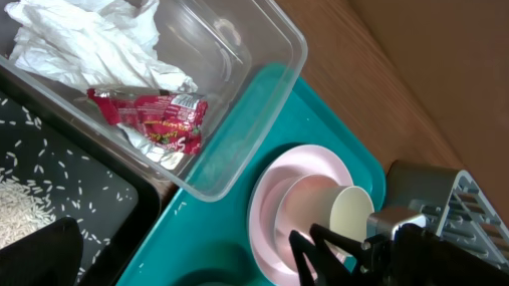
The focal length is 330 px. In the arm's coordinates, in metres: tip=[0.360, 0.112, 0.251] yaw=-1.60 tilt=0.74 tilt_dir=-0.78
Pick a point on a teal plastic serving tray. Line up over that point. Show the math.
Teal plastic serving tray: pixel (194, 251)
Where the gripper would land: (96, 166)
Offset right in the image ≈ 0.104 m
Offset up in the image ≈ -0.097 m
Image right, in the arm's axes = (cos(yaw), sin(yaw)) = (cos(-1.60), sin(-1.60)) = (-0.029, -1.000)
Image up, in the arm's axes = (-sin(yaw), cos(yaw)) = (1.000, -0.029)
Move = offset right × image right + offset up × image up = 0.104 × (-0.029, -1.000) + (-0.097) × (1.000, -0.029) = (-0.100, -0.101) m
Target = tip + move = (0.360, 0.112) + (-0.100, -0.101) = (0.260, 0.011) m
Length of the move = √((-0.100)² + (-0.101)²) = 0.142 m
Already lined up (within 0.02 m)? 0.142 ≥ 0.02, so no
